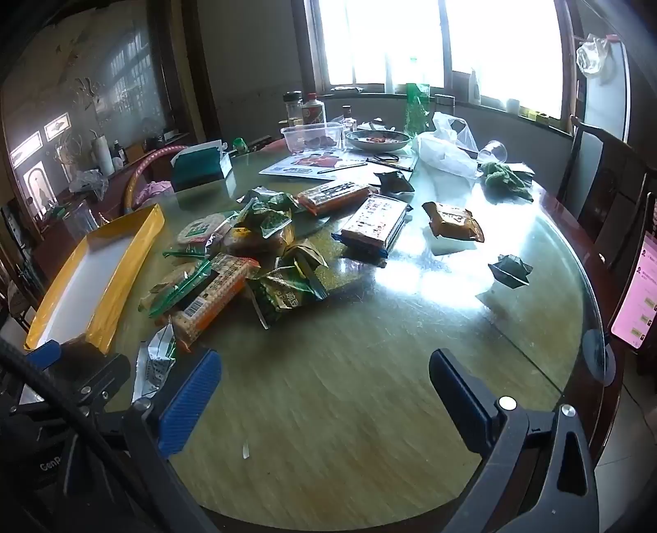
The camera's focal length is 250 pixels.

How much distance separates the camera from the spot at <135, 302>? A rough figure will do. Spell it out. Three hundred millimetres.
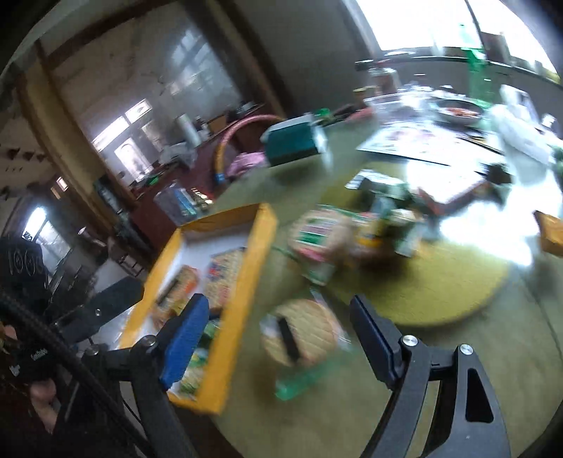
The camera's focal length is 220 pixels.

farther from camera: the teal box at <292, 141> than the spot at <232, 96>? Nope.
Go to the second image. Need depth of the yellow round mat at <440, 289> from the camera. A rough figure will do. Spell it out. One hundred seventy-eight millimetres.
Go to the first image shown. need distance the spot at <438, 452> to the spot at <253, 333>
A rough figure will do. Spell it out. Two hundred eight millimetres.
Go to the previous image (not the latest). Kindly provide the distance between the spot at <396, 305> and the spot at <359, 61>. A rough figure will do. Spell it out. One thousand seven hundred eleven millimetres.
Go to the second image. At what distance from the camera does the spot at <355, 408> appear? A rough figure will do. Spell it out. One hundred fifty-four millimetres.
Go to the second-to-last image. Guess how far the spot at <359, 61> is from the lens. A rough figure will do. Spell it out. One thousand one hundred eighty-two millimetres.
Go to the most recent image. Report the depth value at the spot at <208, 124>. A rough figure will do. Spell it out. One thousand two hundred sixty-five millimetres.
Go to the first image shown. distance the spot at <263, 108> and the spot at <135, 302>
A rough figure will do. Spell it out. One thousand six hundred ninety-four millimetres.
